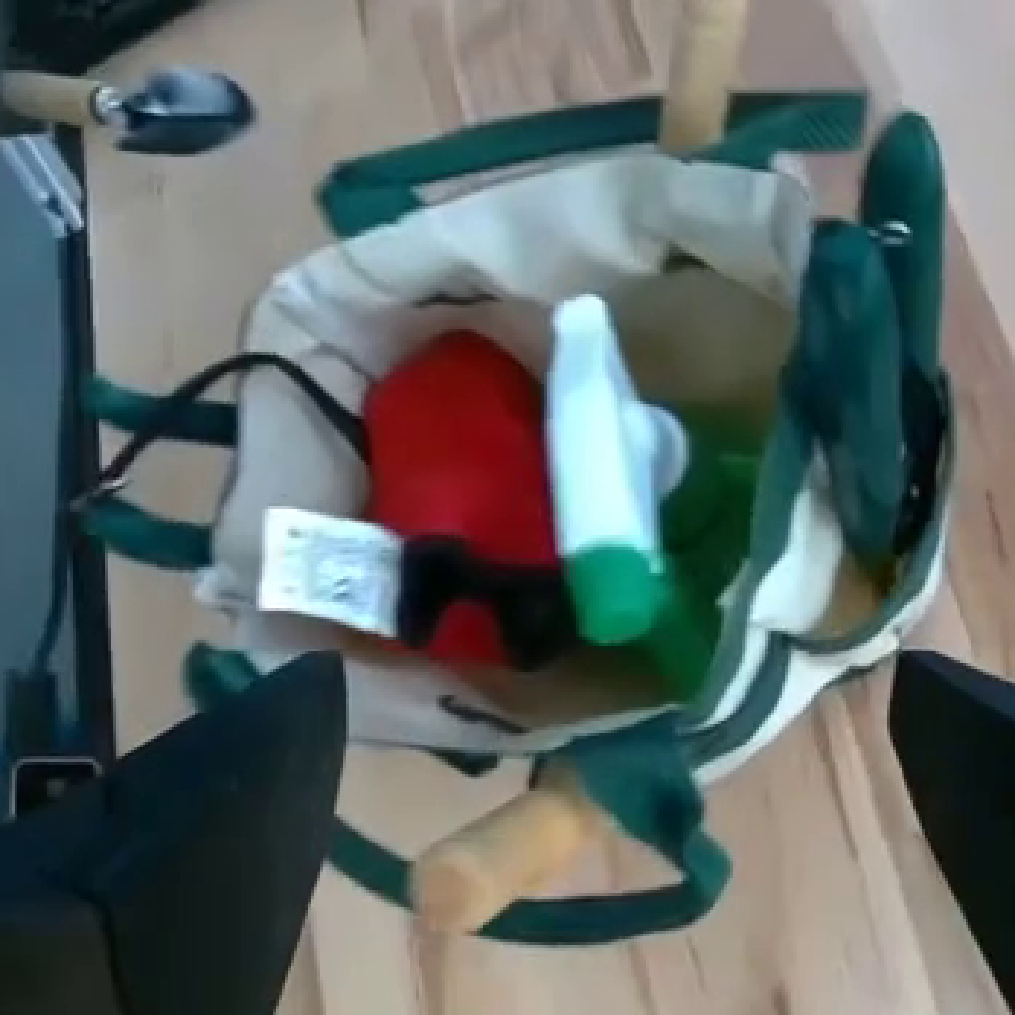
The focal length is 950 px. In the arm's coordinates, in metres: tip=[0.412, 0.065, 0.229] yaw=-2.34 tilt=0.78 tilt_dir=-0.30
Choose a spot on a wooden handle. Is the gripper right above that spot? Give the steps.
Wooden handle: at (513, 847)
Going straight down, the gripper lands at: (866, 785)
Offset right in the image ≈ -0.045 m
Offset up in the image ≈ -0.018 m
Image right, in the arm's axes = (cos(yaw), sin(yaw)) = (cos(-2.34), sin(-2.34)) = (-0.696, -0.718)
Image up, in the arm's axes = (-sin(yaw), cos(yaw)) = (0.718, -0.696)
Move = offset right × image right + offset up × image up = -0.045 × (-0.696, -0.718) + (-0.018) × (0.718, -0.696) = (0.018, 0.045) m
Target = tip + move = (0.412, 0.065) + (0.018, 0.045) = (0.430, 0.110) m
Length of the move = √(0.018² + 0.045²) = 0.048 m
Lined up (within 0.02 m)? 0.048 ≥ 0.02, so no
